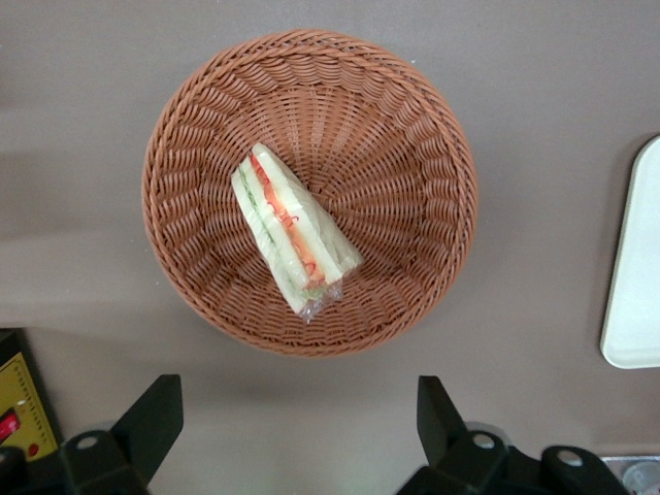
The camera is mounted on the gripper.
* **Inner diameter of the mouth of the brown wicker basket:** 0.273 meters
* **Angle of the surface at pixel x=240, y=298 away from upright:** 31 degrees
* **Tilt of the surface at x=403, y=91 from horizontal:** 66 degrees
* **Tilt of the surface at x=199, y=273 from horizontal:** 62 degrees
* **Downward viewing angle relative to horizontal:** 69 degrees
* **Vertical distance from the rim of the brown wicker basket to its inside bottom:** 0.045 meters
